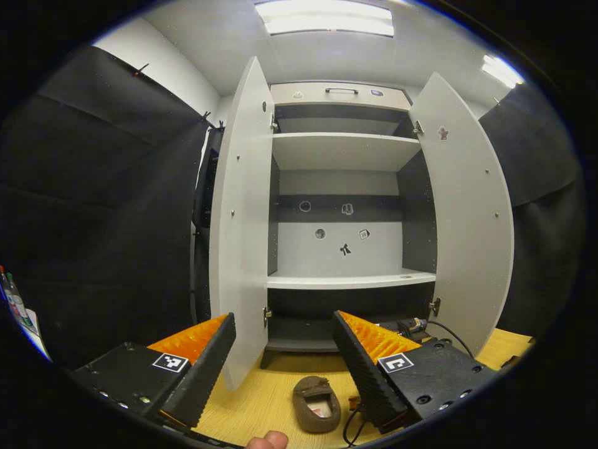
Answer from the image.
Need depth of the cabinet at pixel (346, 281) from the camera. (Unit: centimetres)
47.5
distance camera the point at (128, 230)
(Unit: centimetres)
62.9
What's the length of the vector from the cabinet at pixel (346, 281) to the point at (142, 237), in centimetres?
86.8
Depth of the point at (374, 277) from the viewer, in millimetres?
522
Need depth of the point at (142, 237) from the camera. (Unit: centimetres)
70.6
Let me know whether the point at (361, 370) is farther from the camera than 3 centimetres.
Yes.
